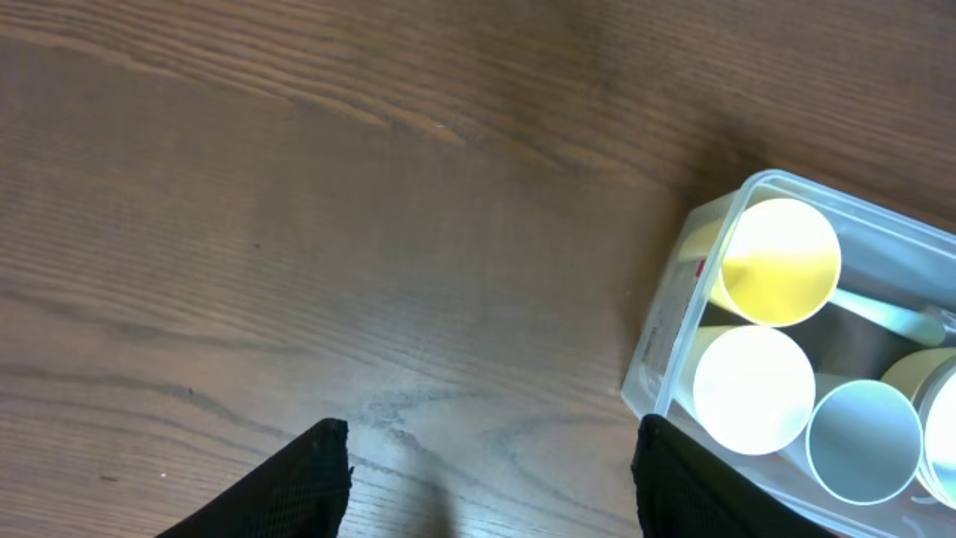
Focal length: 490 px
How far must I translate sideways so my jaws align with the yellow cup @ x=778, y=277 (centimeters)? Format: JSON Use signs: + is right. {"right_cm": 20.0}
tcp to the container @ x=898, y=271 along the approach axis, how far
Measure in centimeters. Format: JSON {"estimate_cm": 25.1}
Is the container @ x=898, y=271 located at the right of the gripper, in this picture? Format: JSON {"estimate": true}
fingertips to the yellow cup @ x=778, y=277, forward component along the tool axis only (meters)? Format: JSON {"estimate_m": 0.219}
